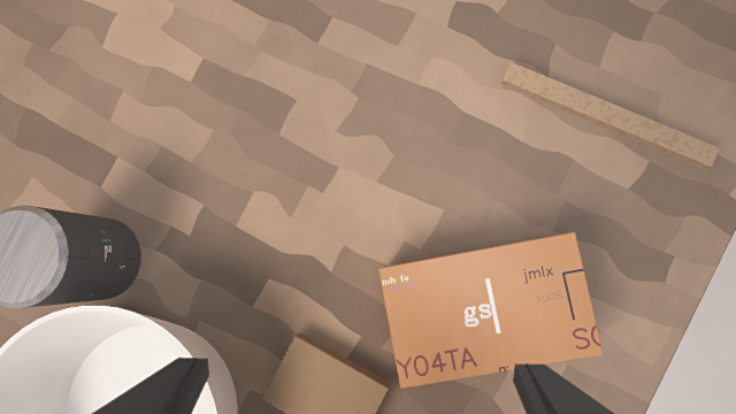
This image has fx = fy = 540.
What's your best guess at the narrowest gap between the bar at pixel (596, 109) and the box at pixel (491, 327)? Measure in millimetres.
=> 101
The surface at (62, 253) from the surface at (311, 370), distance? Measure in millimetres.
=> 207
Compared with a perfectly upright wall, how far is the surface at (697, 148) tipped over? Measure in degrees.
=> 90
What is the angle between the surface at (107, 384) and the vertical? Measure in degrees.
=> 90
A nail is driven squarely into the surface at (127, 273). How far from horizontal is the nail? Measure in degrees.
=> 0
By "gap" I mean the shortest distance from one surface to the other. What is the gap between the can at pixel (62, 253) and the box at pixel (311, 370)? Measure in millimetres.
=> 155
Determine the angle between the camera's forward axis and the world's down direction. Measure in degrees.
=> 9
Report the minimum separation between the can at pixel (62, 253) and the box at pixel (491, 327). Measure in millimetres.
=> 218
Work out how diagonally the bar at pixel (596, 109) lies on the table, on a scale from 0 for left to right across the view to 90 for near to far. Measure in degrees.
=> 26
